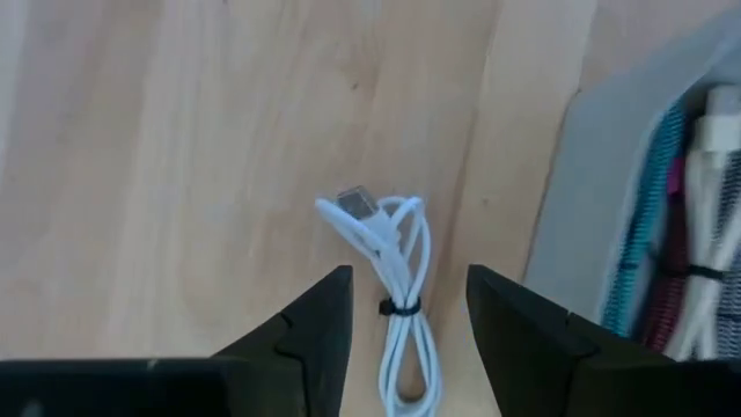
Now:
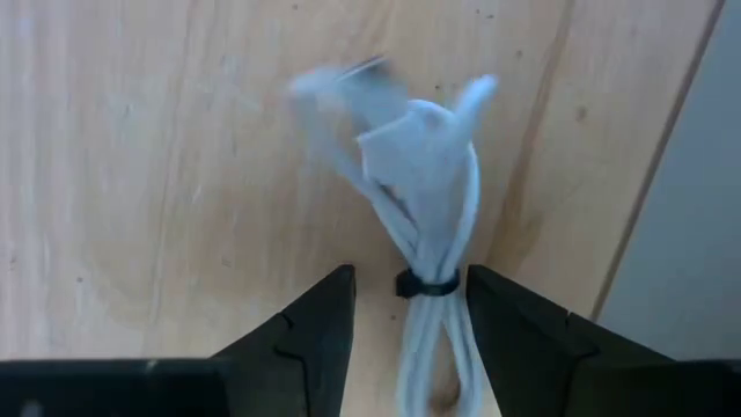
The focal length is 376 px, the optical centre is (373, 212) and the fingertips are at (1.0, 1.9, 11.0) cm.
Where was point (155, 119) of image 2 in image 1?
[228, 216]
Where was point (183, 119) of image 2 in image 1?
[244, 215]
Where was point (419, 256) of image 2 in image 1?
[394, 290]
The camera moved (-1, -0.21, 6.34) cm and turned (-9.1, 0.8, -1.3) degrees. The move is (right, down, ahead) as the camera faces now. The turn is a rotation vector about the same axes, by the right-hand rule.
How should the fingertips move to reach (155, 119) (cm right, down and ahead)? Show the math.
Same point in image 1: (228, 216)
Lens distortion: small
Without the rotation = (228, 216) rotated by (9.1, -0.8, 1.3) degrees = (221, 152)
Disparity in x = 221 − 155 = 66 px
Pixels from centre = 221 − 373 = -152 px
Depth = (focal length × move right − pixels from centre × move ahead) / disparity = (376 × (-1) − (-152) × 6.34) / 66 = (-376 − (-963.68)) / 66 = 587.68 / 66 = 8.9 cm
Right of the camera = (x − centre x) × depth / focal length = (155 − 373) × 8.9 / 376 = -5.2 cm
Down from the camera = (y − centre y) × depth / focal length = (119 − 212) × 8.9 / 376 = -2.2 cm
From the fingertips = (right, down, depth) − fingertips = (-5.2, -2.2, 8.9) − (1.0, 1.9, 11.0) = (-6.2, -4.1, -2.1) cm
Would the fingertips close on that exact spot? no
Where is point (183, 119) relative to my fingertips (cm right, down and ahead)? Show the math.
Same point in image 1: (244, 215)
Lens distortion: small
Without the rotation = (244, 215) rotated by (9.1, -0.8, 1.3) degrees = (237, 152)
Disparity in x = 237 − 183 = 54 px
Pixels from centre = 237 − 373 = -136 px
Depth = (focal length × move right − pixels from centre × move ahead) / disparity = (376 × (-1) − (-136) × 6.34) / 54 = (-376 − (-862.24)) / 54 = 486.24 / 54 = 9.0 cm
Right of the camera = (x − centre x) × depth / focal length = (183 − 373) × 9.0 / 376 = -4.5 cm
Down from the camera = (y − centre y) × depth / focal length = (119 − 212) × 9.0 / 376 = -2.2 cm
From the fingertips = (right, down, depth) − fingertips = (-4.5, -2.2, 9.0) − (1.0, 1.9, 11.0) = (-5.5, -4.1, -2.0) cm
Would the fingertips close on that exact spot? no
